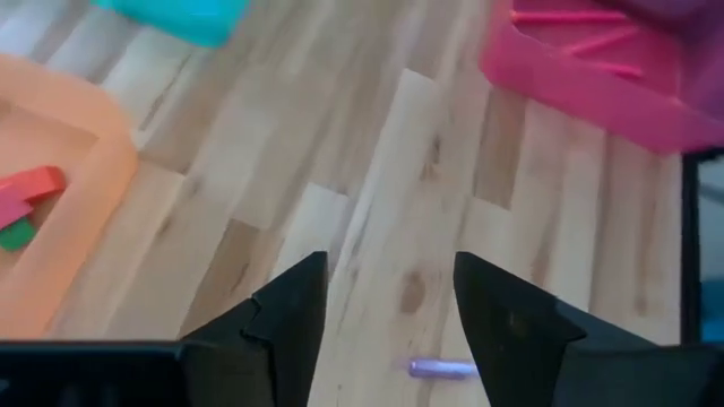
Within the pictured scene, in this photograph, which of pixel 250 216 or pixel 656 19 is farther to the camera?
pixel 656 19

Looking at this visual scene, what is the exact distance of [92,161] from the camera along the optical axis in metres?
0.209

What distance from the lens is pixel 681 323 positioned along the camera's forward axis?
0.328 m

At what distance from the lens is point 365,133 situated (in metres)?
0.321

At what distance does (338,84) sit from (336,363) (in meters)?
0.233

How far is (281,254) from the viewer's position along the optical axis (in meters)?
0.278

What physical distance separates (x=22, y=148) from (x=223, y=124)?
0.139 metres

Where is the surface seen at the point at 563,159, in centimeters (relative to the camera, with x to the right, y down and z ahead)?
(19.4, -4.6, 35.5)

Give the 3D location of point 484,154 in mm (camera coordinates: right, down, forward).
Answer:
(111, -49, 339)

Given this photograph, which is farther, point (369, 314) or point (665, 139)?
point (665, 139)

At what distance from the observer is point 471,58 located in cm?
36.9

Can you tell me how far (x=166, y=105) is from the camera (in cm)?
29.2

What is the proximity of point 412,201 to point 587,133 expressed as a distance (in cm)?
20.8

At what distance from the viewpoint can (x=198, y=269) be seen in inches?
10.38

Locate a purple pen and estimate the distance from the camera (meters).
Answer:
(440, 367), 0.276 meters

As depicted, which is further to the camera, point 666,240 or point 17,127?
point 666,240

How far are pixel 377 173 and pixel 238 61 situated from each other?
155mm

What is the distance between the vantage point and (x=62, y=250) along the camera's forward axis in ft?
0.716
